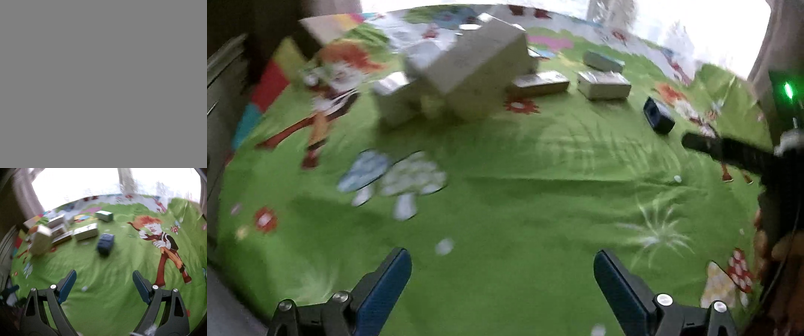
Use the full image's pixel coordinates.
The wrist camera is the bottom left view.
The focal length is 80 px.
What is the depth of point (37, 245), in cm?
19.3
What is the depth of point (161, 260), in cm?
13.6
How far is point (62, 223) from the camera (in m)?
0.27
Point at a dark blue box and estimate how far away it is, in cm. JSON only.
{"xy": [105, 244], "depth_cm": 16.3}
